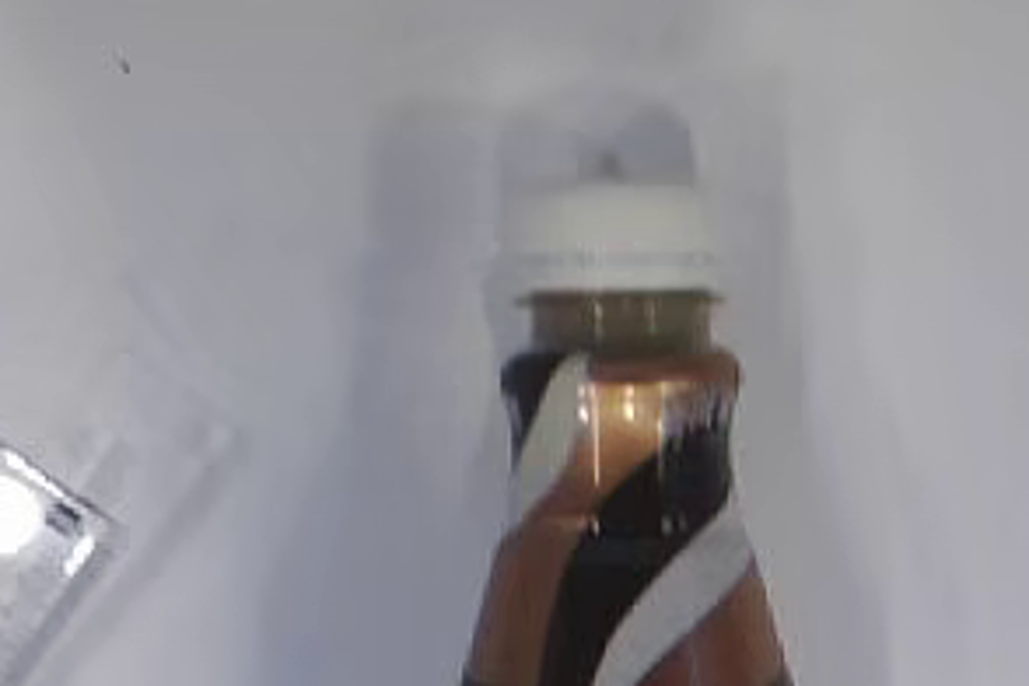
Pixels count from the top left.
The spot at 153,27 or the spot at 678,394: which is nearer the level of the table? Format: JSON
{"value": "spot at 153,27"}
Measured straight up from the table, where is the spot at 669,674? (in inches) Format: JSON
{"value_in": 2.0}
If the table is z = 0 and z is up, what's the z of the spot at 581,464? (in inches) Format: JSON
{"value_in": 1.7}
